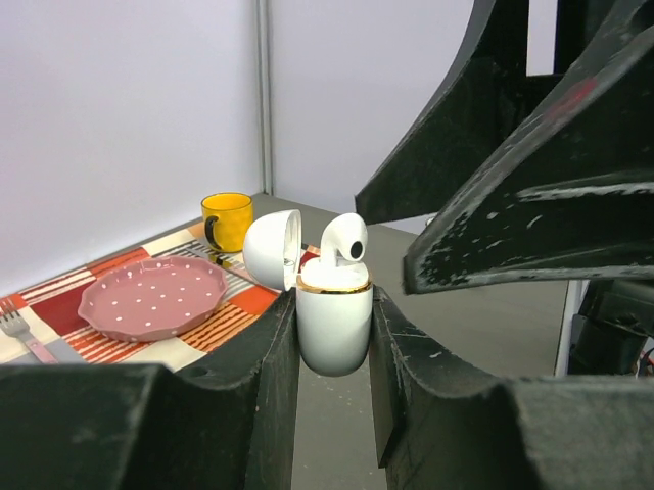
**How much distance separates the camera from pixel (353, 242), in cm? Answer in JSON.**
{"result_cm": 11.6}

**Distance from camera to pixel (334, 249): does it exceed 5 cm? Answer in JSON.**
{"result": true}

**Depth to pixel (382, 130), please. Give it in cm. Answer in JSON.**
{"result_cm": 84.5}

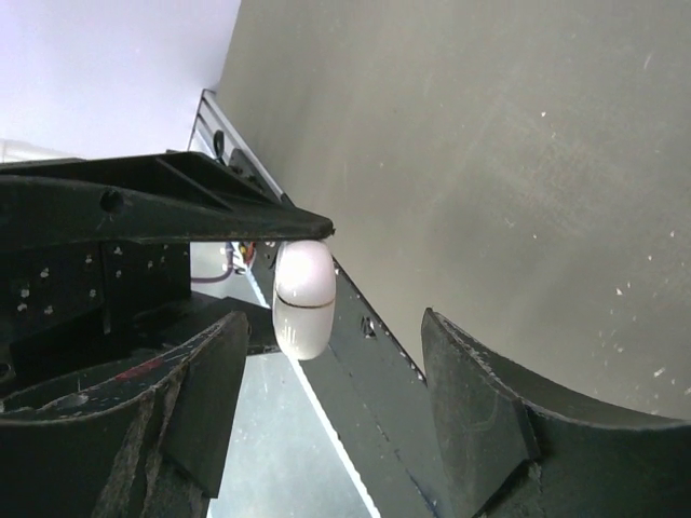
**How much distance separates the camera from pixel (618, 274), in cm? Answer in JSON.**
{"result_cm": 21.5}

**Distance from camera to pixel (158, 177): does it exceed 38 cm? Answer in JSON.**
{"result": false}

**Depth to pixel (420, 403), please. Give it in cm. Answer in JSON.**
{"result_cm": 31.4}

